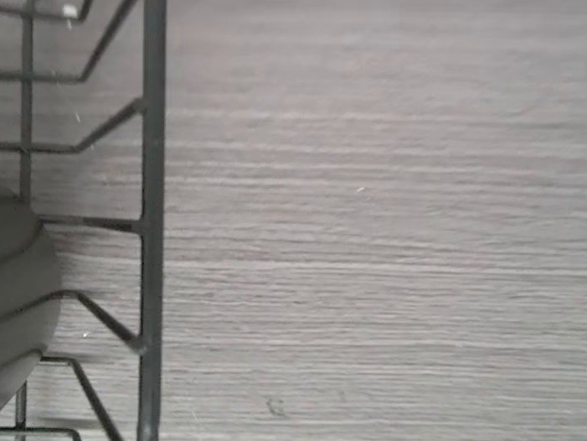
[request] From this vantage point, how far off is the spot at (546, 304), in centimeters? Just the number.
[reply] 26.7
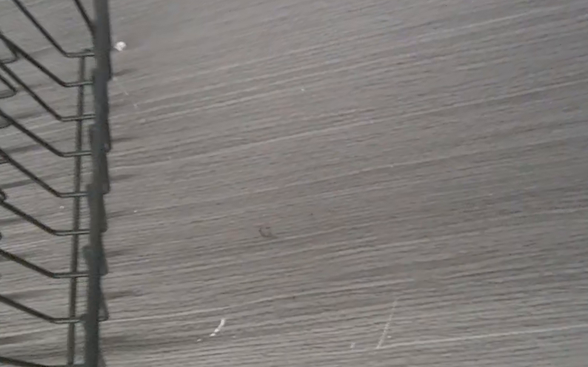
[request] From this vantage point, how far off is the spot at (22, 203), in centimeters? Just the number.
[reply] 32.2
